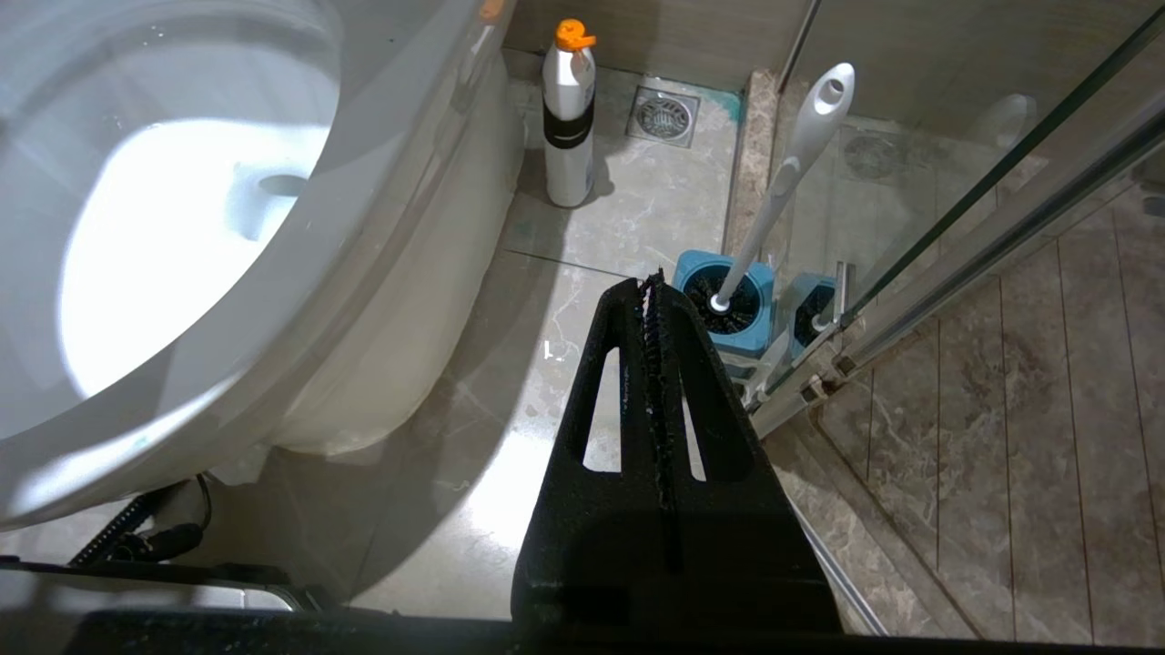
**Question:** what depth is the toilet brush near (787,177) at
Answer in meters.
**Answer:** 0.411 meters

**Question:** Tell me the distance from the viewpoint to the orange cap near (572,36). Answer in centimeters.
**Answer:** 59.1 centimeters

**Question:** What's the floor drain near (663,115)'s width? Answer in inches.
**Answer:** 3.9 inches

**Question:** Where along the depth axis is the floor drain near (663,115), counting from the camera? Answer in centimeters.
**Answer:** 88.9 centimeters

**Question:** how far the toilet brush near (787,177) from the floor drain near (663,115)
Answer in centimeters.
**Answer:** 52.5 centimeters

